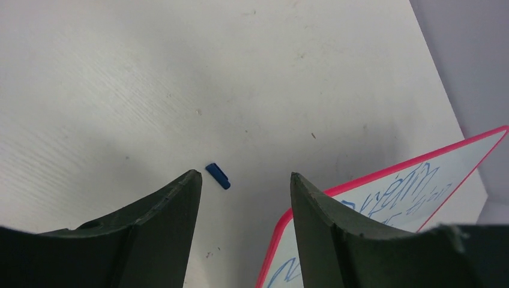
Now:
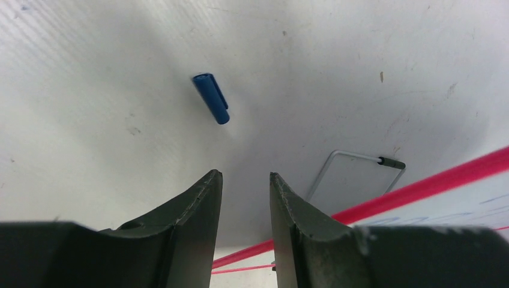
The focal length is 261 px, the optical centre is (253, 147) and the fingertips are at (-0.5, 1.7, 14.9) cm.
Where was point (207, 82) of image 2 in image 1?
[213, 167]
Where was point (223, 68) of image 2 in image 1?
[220, 157]
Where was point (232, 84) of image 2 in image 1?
[226, 165]
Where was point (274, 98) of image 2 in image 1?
[252, 166]
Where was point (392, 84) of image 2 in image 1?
[322, 137]
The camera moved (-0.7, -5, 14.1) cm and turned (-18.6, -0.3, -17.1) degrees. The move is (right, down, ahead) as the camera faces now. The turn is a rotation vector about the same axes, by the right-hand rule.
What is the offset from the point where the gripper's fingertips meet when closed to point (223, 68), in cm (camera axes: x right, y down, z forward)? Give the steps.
Match in image 1: (220, 157)
Lens distortion: small
With the camera's turn undone = (220, 157) rotated by (18.6, 0.3, 17.1) degrees = (231, 61)
Disparity in x = 231 - 223 = 8 px, too small to triangulate
Depth: about 18.8 cm
Right of the camera = (x - centre x) * depth / focal length = (223 - 253) * 18.8 / 261 = -2.2 cm
Down from the camera = (y - centre y) * depth / focal length = (68 - 147) * 18.8 / 261 = -5.7 cm
From the fingertips = (right, down, depth) - fingertips = (-2.2, -5.7, 18.8) - (-0.5, 1.7, 14.9) = (-1.7, -7.4, 3.9) cm
Is that point where the fingertips would close? no
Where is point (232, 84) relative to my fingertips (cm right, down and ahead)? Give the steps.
Match in image 1: (226, 165)
Lens distortion: small, but there's too little parallax to triangulate reliably
Depth: about 19.7 cm
Right of the camera = (x - centre x) * depth / focal length = (232 - 253) * 19.7 / 261 = -1.6 cm
Down from the camera = (y - centre y) * depth / focal length = (84 - 147) * 19.7 / 261 = -4.8 cm
From the fingertips = (right, down, depth) - fingertips = (-1.6, -4.8, 19.7) - (-0.5, 1.7, 14.9) = (-1.1, -6.5, 4.8) cm
Is that point where the fingertips would close? no
